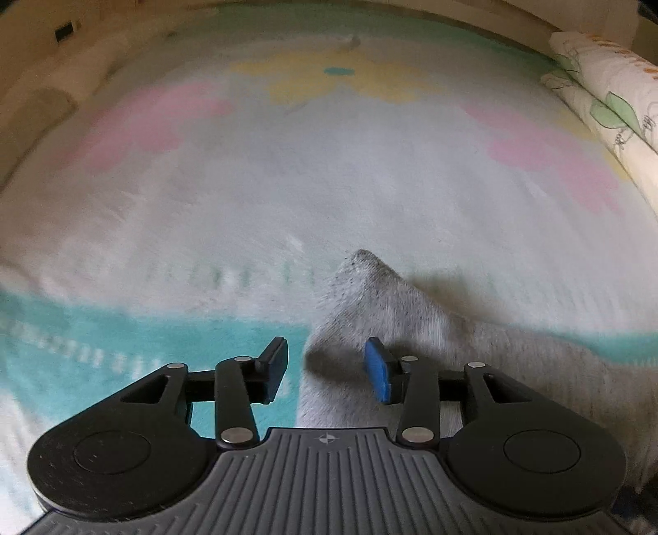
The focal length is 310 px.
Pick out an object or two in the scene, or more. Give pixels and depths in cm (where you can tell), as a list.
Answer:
- bed [288,185]: 26.9 cm
- gray pants [370,305]

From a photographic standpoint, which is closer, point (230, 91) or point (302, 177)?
point (302, 177)

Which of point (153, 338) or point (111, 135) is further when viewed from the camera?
point (111, 135)

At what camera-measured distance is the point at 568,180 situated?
0.335m

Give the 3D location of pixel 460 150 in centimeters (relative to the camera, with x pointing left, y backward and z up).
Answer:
(-16.2, -32.6, 15.8)

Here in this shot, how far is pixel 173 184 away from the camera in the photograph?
0.265 metres

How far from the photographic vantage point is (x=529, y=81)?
578 mm

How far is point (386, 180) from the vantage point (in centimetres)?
28.2

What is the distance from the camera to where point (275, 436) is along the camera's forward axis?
63mm

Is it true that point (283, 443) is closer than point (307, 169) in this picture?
Yes

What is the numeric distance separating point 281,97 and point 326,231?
0.825ft

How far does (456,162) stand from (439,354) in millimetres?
254

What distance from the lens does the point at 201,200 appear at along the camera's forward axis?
25.5cm

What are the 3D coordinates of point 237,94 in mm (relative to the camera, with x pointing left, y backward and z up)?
(129, -369, 267)

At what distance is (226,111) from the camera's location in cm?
34.1

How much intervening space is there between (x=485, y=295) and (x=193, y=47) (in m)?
0.790

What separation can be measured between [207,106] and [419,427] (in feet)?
1.437

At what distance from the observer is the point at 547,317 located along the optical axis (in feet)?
0.708
